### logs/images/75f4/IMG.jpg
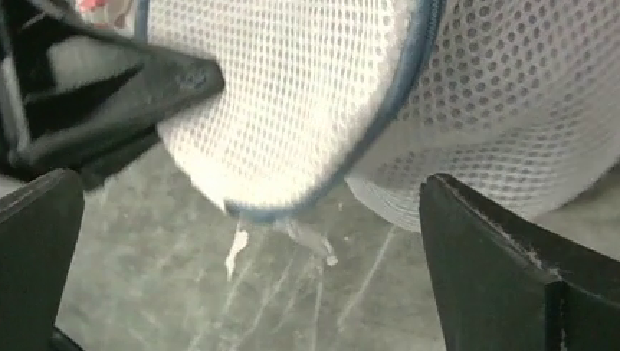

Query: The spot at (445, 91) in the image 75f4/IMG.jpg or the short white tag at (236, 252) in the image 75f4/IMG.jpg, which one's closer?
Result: spot at (445, 91) in the image 75f4/IMG.jpg
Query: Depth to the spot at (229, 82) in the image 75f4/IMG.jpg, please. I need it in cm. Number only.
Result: 23.7
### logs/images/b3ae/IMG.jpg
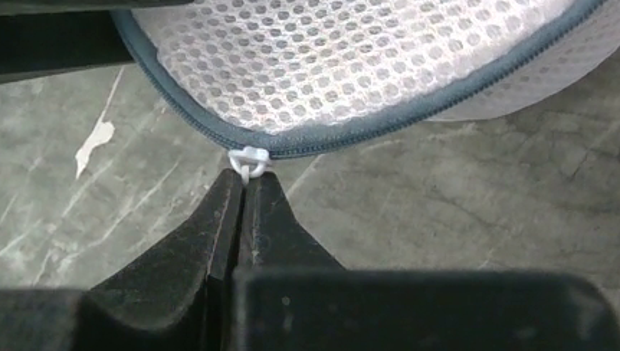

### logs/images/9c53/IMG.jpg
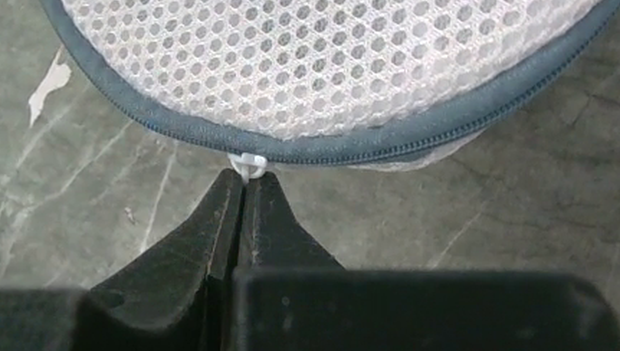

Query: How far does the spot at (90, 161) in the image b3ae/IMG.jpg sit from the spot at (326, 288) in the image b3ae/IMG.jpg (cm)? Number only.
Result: 30.2
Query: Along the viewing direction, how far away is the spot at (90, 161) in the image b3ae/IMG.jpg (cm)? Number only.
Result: 31.4
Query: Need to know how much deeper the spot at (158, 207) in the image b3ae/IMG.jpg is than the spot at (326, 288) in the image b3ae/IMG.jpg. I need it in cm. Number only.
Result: 25.8
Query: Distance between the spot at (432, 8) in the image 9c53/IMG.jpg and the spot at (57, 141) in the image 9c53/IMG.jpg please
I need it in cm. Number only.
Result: 21.4
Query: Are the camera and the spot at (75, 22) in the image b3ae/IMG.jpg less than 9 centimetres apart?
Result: no
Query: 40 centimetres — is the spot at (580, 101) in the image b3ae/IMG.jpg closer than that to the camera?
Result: yes
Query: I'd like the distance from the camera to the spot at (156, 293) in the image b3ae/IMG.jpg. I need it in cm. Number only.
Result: 7.7
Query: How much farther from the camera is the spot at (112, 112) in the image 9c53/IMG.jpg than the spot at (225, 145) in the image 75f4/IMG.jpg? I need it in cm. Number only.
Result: 3.7
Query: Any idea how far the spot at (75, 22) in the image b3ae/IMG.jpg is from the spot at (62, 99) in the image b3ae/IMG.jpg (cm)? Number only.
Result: 17.2
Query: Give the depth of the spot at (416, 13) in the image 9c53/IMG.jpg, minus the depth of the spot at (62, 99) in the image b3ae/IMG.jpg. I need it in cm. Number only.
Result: -20.8
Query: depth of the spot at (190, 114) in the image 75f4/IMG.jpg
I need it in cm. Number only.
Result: 24.6
